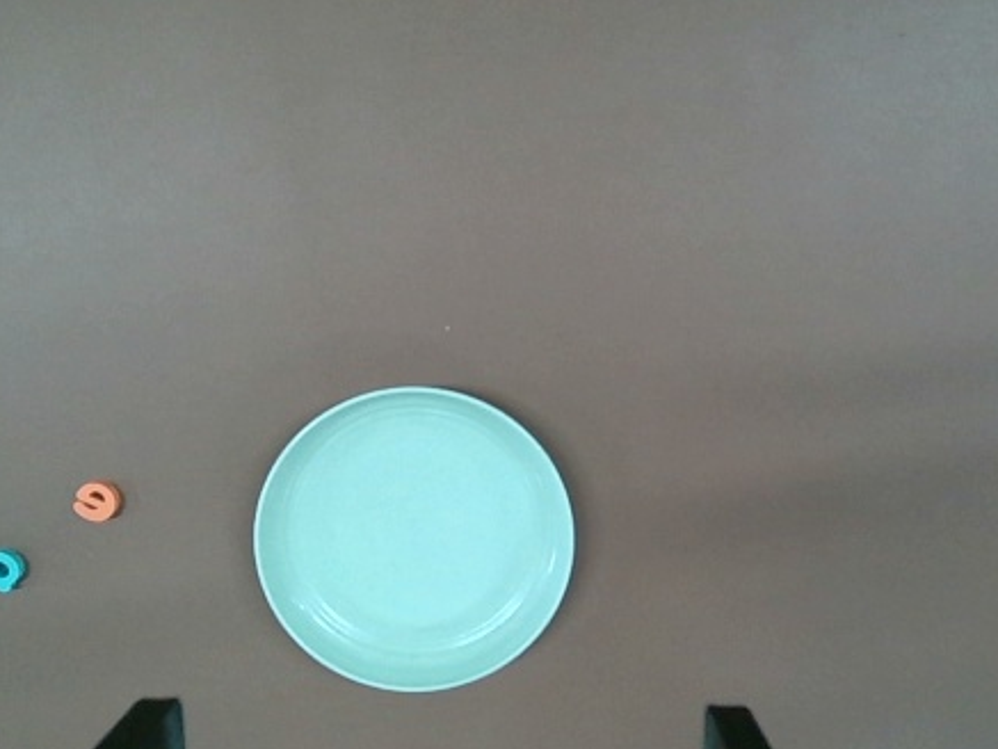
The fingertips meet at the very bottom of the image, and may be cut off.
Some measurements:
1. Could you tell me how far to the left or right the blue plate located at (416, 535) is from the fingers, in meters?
I'd say 0.05 m to the left.
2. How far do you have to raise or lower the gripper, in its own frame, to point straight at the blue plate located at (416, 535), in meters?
Move the gripper 0.07 m down.
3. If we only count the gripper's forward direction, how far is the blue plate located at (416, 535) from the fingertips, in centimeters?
40 cm forward.
